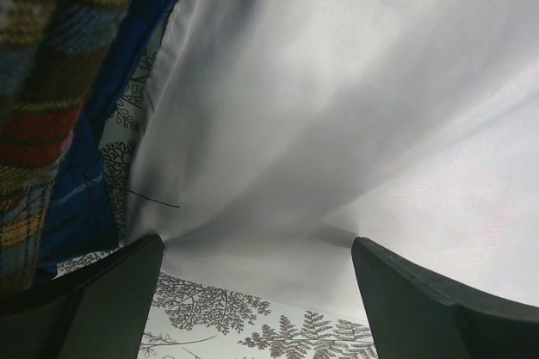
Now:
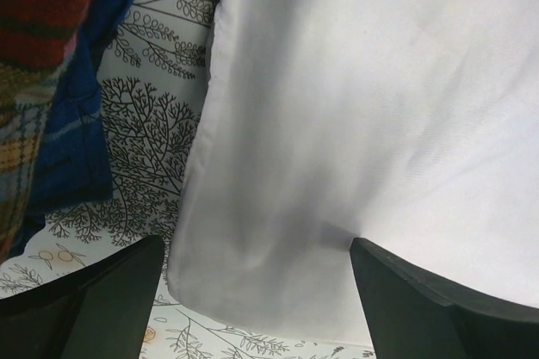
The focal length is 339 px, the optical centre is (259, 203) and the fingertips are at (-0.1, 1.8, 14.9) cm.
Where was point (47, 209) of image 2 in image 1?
[59, 259]
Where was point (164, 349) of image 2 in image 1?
out of view
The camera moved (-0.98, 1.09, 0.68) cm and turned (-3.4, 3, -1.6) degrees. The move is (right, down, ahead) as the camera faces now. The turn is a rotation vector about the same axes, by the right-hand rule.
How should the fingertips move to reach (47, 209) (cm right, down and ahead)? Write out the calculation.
In image 1: (59, 259)
Lens distortion: small
Without the rotation = (59, 259) rotated by (3.4, -3, 1.6) degrees = (35, 234)
Disparity in y = 234 − 209 = 25 px
Pixels from centre = 234 − 203 = 31 px
Depth = (focal length × move down − pixels from centre × move ahead) / disparity = (339 × 1.09 − 31 × 0.68) / 25 = (369.51 − 21.08) / 25 = 348.43 / 25 = 13.9 cm
Right of the camera ≈ -8.8 cm
Down from the camera ≈ 0.2 cm
From the fingertips = (right, down, depth) − fingertips = (-8.8, 0.2, 13.9) − (-0.1, 1.8, 14.9) = (-8.7, -1.6, -1.0) cm
If I closed now, would that point be between the fingertips? no
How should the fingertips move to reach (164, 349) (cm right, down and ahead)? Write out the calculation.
In image 1: out of view, so can't triangulate
Depth by eye ≈ 20.9 cm
Right of the camera = (x − centre x) × depth / focal length = (164 − 259) × 20.9 / 339 = -5.9 cm
Down from the camera = (y − centre y) × depth / focal length = (349 − 203) × 20.9 / 339 = 9.0 cm
From the fingertips = (right, down, depth) − fingertips = (-5.9, 9.0, 20.9) − (-0.1, 1.8, 14.9) = (-5.8, 7.2, 6.0) cm
If I closed now, would that point be between the fingertips? no
